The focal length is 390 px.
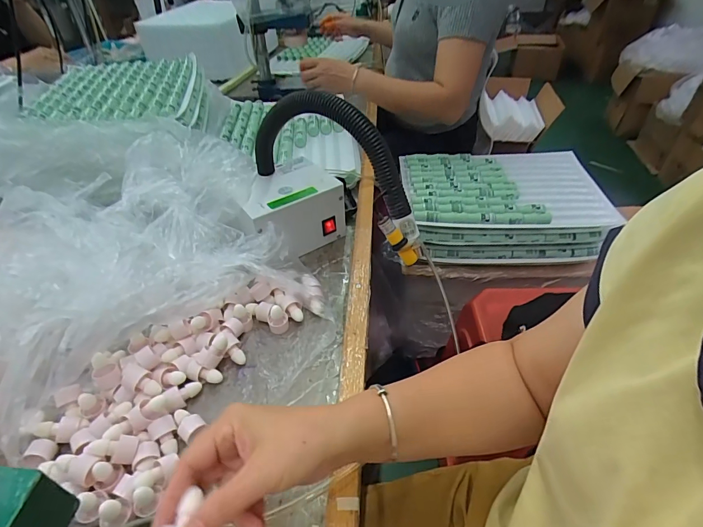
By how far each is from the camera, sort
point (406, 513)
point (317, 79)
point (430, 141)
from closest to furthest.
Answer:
point (406, 513), point (317, 79), point (430, 141)

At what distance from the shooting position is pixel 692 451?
170mm

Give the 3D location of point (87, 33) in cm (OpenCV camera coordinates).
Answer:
(-82.8, -71.9, 121.9)

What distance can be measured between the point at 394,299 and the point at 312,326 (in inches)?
19.09

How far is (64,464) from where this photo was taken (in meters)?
0.374

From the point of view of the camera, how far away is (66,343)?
399 mm

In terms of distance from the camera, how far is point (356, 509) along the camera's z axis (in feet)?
1.132

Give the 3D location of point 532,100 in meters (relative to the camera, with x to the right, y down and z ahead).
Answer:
(0.904, -0.817, 1.951)

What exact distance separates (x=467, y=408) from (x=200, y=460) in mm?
211

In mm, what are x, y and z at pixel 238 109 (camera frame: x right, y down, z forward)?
(-297, -402, 1019)

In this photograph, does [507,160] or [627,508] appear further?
[507,160]

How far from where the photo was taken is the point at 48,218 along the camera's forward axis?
1.467 ft

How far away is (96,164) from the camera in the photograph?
2.049ft

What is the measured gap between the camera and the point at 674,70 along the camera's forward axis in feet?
6.947

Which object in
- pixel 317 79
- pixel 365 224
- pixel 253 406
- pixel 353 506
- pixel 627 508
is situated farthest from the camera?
pixel 317 79

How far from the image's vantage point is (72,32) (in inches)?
52.24

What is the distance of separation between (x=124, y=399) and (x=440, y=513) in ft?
1.202

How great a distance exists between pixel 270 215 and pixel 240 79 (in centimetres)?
92.2

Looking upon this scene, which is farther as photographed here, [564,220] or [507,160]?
[507,160]

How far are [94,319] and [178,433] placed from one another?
0.147m

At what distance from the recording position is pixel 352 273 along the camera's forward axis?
0.579 m

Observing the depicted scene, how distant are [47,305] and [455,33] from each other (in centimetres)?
89.4

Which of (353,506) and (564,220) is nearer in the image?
(353,506)
